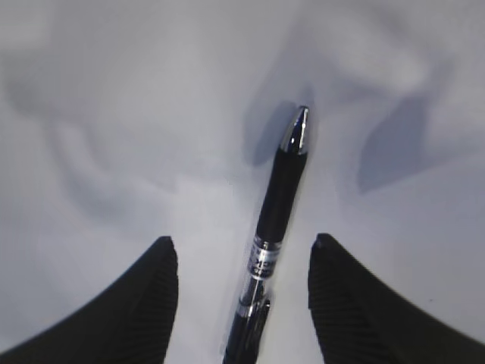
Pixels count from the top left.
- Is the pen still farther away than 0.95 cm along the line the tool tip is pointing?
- Yes.
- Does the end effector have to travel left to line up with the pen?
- No.
